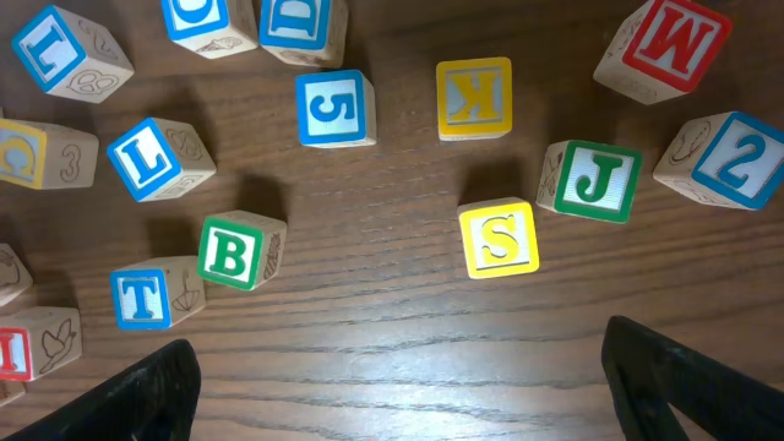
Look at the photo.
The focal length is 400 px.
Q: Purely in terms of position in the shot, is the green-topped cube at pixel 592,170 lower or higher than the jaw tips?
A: In the shot, the green-topped cube at pixel 592,170 appears higher than the jaw tips.
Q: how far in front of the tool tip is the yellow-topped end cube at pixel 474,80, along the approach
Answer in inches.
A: 3.9 inches in the pointing direction.
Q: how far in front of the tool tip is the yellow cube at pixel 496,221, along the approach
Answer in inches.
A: 3.1 inches in the pointing direction.
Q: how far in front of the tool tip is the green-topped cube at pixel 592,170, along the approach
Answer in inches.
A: 3.2 inches in the pointing direction.
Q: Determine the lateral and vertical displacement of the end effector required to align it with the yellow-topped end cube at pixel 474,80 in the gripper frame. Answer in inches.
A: Shift 1.4 inches right and 2.2 inches up.
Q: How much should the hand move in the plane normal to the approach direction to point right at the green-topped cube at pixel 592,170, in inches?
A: It's 3.2 inches right and 0.9 inches up.
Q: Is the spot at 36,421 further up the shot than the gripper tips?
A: No.
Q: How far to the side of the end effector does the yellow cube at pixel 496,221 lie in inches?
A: Should be 1.8 inches right.
